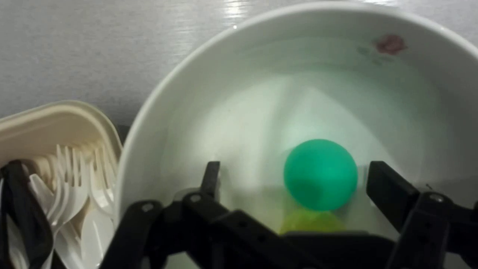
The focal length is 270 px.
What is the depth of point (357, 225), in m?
0.168
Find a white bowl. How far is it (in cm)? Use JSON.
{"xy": [289, 81], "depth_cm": 15.3}
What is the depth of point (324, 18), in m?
0.106
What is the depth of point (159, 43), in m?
0.183
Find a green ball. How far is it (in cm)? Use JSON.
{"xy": [321, 166], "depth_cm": 16.1}
